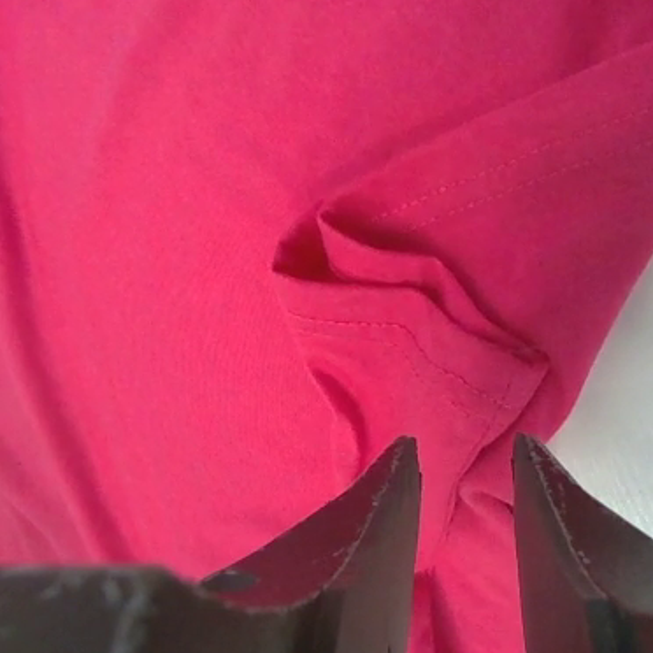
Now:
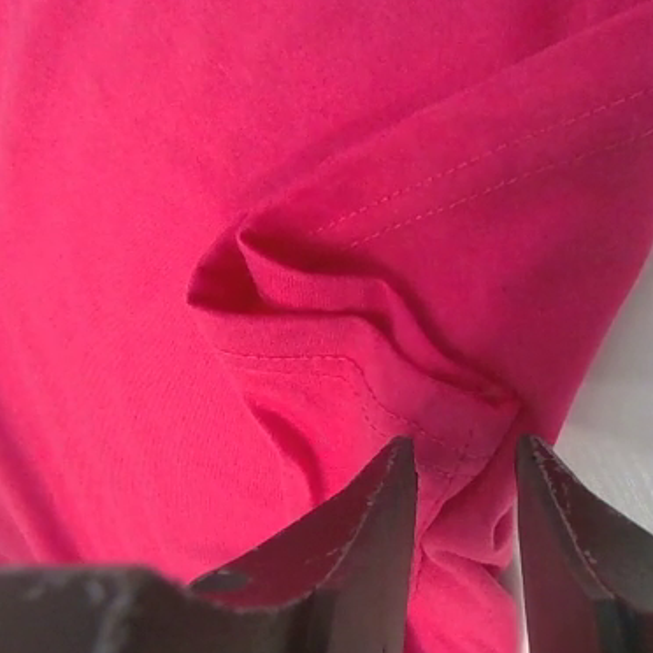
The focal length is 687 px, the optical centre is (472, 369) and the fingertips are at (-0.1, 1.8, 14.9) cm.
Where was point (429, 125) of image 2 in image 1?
[485, 128]
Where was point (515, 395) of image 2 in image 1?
[546, 356]
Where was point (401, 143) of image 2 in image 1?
[460, 143]
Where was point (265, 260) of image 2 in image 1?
[340, 237]
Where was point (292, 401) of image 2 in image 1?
[347, 364]
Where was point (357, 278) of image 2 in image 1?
[415, 255]
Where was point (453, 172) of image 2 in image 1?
[503, 167]
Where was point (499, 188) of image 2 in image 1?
[541, 180]
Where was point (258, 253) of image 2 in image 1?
[335, 231]
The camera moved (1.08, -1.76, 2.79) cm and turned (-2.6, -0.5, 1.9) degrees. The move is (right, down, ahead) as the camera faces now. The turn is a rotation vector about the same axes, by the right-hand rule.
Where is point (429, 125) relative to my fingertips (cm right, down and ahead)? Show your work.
In image 1: (485, 128)
Lens distortion: small
With the camera's turn undone = (485, 128) rotated by (2.6, 0.5, -1.9) degrees = (483, 92)
Parallax in x = 483 - 429 = 54 px
Pixels from centre = 483 - 472 = 11 px
Depth = (focal length · move right - pixels from centre · move ahead) / parallax = (687 · 1.08 - 11 · 2.79) / 54 = (741.96 - 30.69) / 54 = 711.27 / 54 = 13.2 cm
Right of the camera = (x - centre x) · depth / focal length = (429 - 472) · 13.2 / 687 = -0.8 cm
Down from the camera = (y - centre y) · depth / focal length = (125 - 369) · 13.2 / 687 = -4.7 cm
Offset = (right, down, depth) - fingertips = (-0.8, -4.7, 13.2) - (-0.1, 1.8, 14.9) = (-0.7, -6.5, -1.7) cm
Between the fingers? no
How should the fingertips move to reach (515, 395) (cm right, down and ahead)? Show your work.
In image 1: (546, 356)
Lens distortion: small
With the camera's turn undone = (546, 356) rotated by (2.6, 0.5, -1.9) degrees = (551, 322)
Parallax in y = 322 - 395 = -73 px
Pixels from centre = 322 - 369 = -47 px
Depth = (focal length · move down - pixels from centre · move ahead) / parallax = (687 · (-1.76) - (-47) · 2.79) / (-73) = (-1209.12 - (-131.13)) / (-73) = -1077.99 / (-73) = 14.8 cm
Right of the camera = (x - centre x) · depth / focal length = (515 - 472) · 14.8 / 687 = 0.9 cm
Down from the camera = (y - centre y) · depth / focal length = (395 - 369) · 14.8 / 687 = 0.6 cm
Offset = (right, down, depth) - fingertips = (0.9, 0.6, 14.8) - (-0.1, 1.8, 14.9) = (1.0, -1.2, -0.1) cm
Between the fingers? maybe
